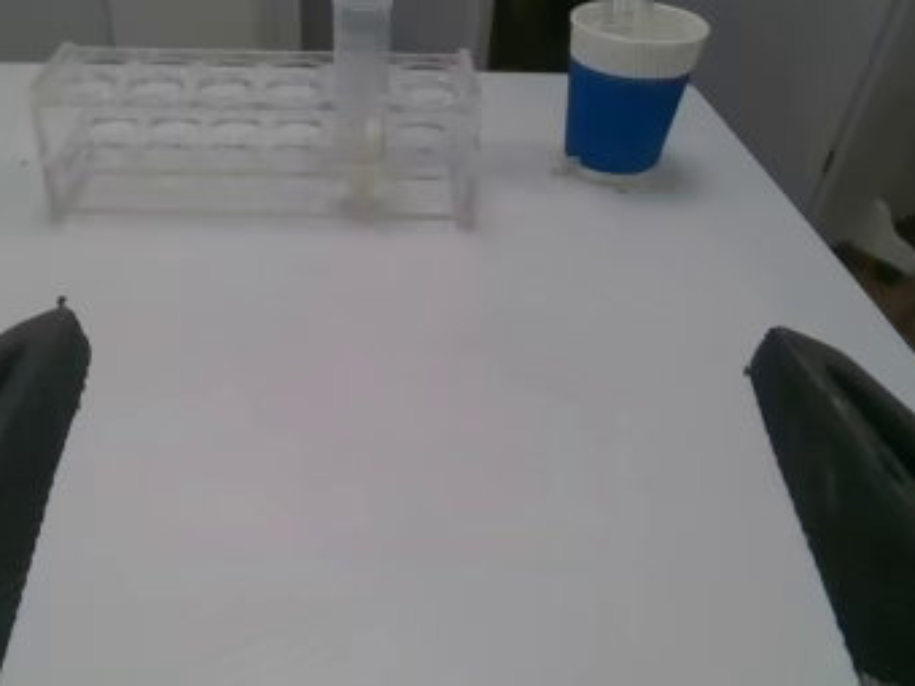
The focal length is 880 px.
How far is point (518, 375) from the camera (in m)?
0.39
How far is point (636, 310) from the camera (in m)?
0.43
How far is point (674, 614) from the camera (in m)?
0.29
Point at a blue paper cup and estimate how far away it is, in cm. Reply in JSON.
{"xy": [636, 52], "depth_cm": 48.1}
